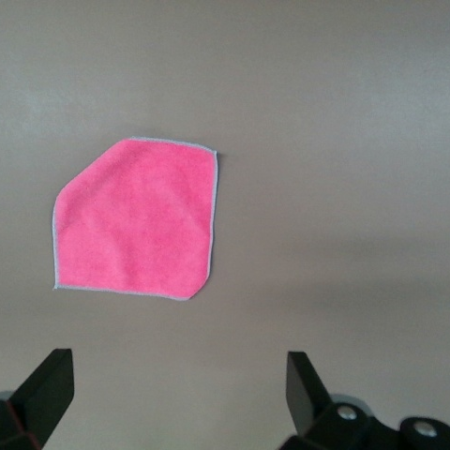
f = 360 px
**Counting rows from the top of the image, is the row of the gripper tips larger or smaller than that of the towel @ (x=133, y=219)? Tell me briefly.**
The row number is larger for the gripper tips.

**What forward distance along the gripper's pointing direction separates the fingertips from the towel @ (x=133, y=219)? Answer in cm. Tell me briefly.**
About 38.2 cm along the axis.

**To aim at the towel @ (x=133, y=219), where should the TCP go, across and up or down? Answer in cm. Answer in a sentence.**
Move the gripper 9.6 cm left and 2.6 cm up.

